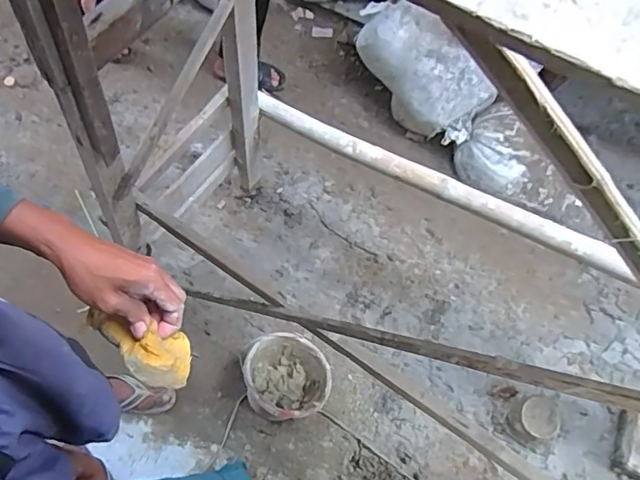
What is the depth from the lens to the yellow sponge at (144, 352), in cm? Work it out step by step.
Edge pixels: (86, 321), (190, 344)
Real span across the line of sight ≈ 11.1 cm
Apparent span = √((190 - 86)² + (344 - 321)²) = 107 px
Focal length ≈ 520 px
Distance = focal length × real span / apparent span = 520 × 11.1 / 107 = 53.9 cm
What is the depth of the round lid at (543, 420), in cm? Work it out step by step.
Edge pixels: (540, 395), (540, 439)
Real span across the line of sight ≈ 12.7 cm
Apparent span = 439 - 395 = 44 px
Distance = focal length × real span / apparent span = 520 × 12.7 / 44 = 150.1 cm
